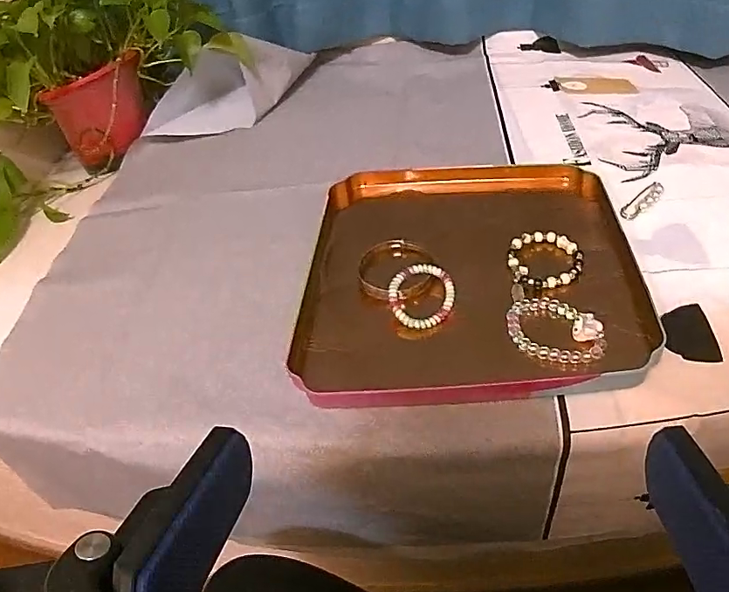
Of pixel column 496, row 333 and pixel column 364, row 262, the one sitting further away is pixel column 364, row 262.
Relative to the camera, pixel column 560, row 375 sits at a depth of 32.8 cm.
Seen from the camera, pixel column 468, row 575 lies at a depth of 60.1 cm.
From where the picture was taken, pixel column 269, row 533 is about 40.1 cm away.
Looking through the camera, pixel column 61, row 191 is about 67.1 cm away.
The camera is separated from pixel column 6, row 203 by 59.1 cm.
